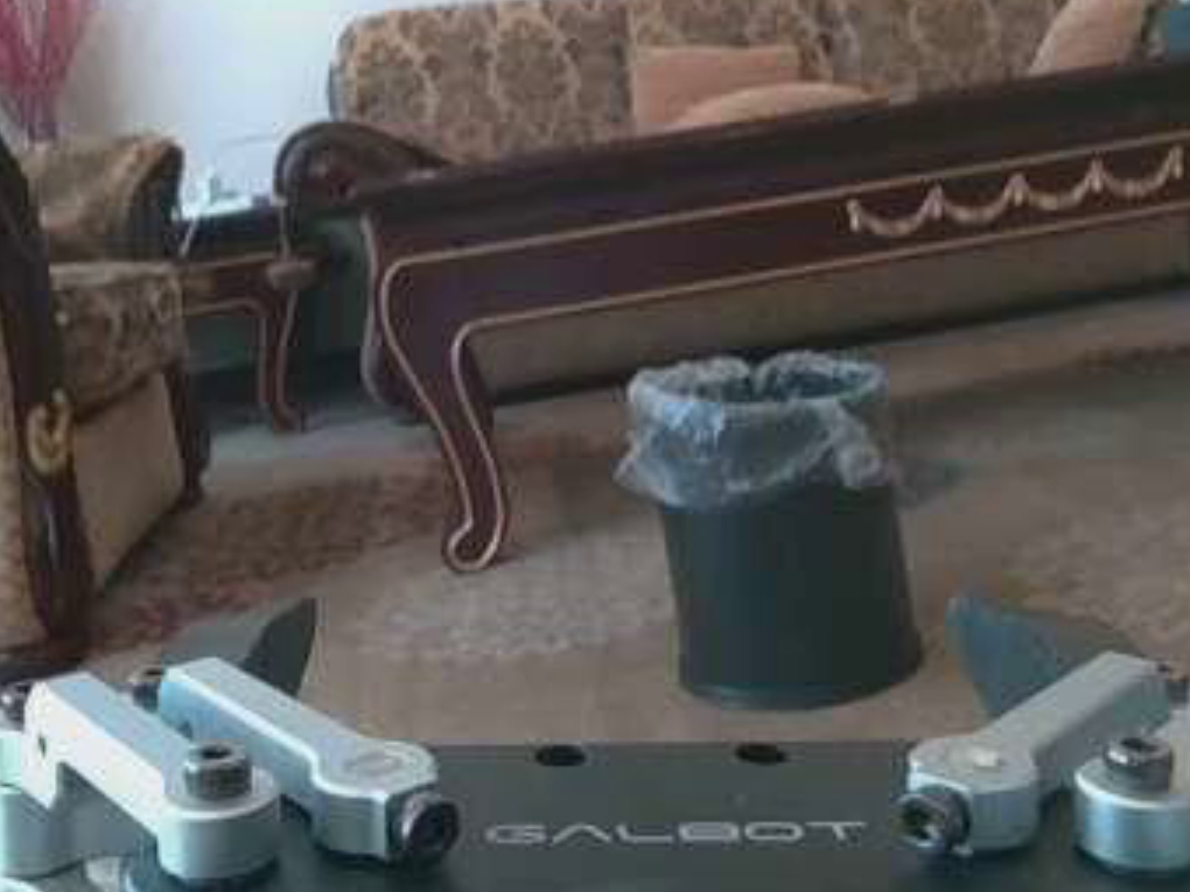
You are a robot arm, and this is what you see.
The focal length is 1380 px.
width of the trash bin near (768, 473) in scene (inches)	8.0
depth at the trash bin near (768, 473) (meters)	1.148
